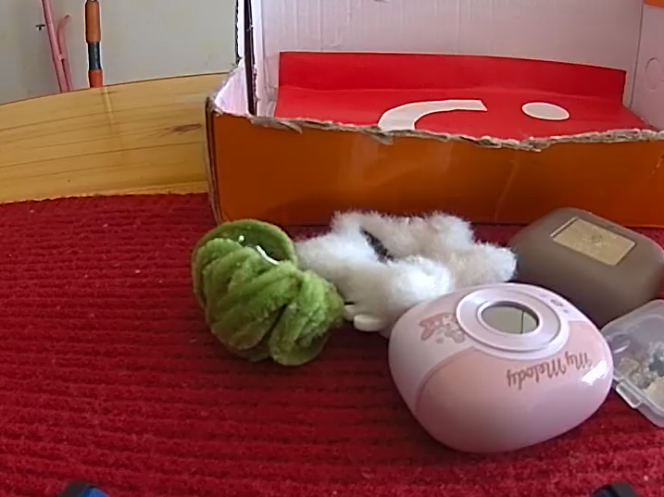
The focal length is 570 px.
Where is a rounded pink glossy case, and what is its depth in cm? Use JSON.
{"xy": [496, 366], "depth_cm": 11.4}
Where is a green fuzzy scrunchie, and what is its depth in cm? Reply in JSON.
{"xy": [256, 287], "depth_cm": 13.4}
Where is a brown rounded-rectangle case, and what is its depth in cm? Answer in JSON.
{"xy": [589, 259], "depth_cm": 15.8}
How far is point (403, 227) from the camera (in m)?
0.182
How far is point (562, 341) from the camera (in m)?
0.118
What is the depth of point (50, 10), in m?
1.015
